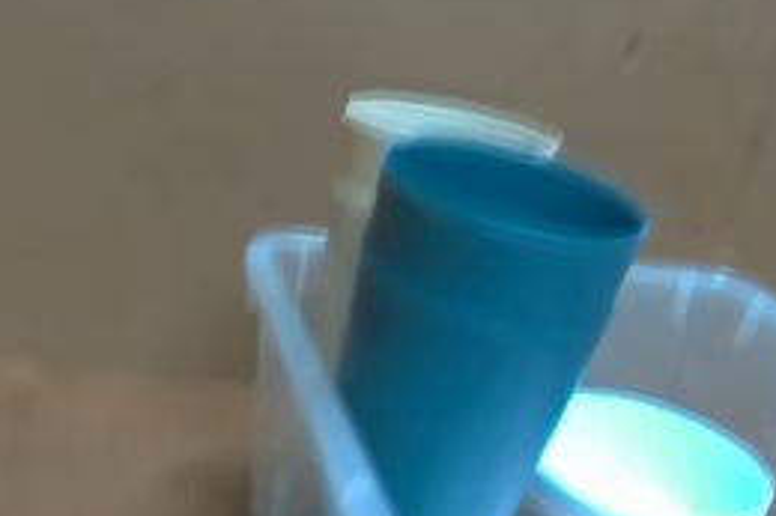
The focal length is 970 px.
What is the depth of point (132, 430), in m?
0.559
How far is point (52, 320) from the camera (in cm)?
61.5
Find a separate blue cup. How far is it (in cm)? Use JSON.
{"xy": [502, 243], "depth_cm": 28.4}
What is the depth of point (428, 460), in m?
0.330
